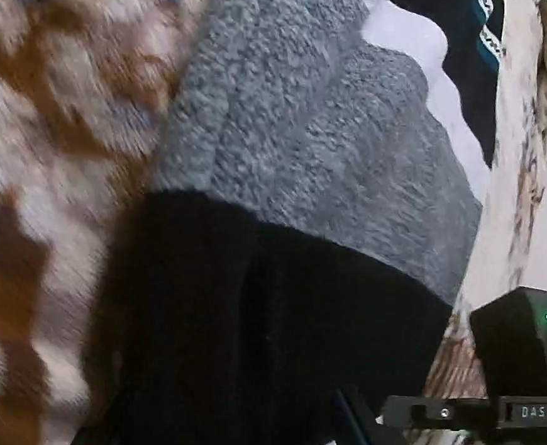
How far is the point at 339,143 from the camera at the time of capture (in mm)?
118

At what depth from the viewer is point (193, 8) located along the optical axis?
0.258 feet

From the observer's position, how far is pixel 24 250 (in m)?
0.061

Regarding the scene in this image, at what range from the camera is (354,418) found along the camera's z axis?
0.098 m

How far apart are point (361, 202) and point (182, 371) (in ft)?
0.276

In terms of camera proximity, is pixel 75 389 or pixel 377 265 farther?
pixel 377 265

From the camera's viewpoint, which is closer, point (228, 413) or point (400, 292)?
point (228, 413)

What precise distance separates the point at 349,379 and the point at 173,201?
0.355 feet

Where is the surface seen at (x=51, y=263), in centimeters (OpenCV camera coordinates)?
(-4.3, 0.7, 6.6)

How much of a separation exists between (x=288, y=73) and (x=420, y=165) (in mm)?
89

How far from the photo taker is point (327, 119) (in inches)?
4.42

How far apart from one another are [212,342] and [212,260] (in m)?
0.019

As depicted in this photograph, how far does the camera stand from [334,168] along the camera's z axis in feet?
0.388

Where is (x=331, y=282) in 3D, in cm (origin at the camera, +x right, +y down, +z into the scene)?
(1.9, 2.0, 12.7)

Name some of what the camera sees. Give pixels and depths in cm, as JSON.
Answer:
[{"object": "striped knit garment", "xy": [317, 133], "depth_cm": 11.0}]

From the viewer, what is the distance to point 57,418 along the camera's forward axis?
0.067m

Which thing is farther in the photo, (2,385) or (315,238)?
(315,238)

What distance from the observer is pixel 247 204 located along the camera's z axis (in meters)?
0.092
